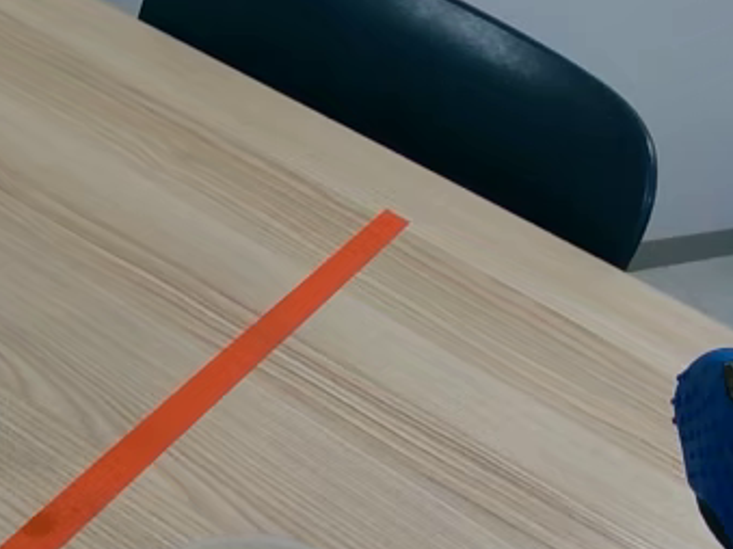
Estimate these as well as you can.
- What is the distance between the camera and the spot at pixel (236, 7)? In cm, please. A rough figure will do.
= 68
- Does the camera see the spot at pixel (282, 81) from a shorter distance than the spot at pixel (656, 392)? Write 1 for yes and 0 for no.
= 0
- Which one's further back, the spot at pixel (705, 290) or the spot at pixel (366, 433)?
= spot at pixel (705, 290)
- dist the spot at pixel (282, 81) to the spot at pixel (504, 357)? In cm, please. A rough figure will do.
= 31
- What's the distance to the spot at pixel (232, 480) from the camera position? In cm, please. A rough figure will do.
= 40
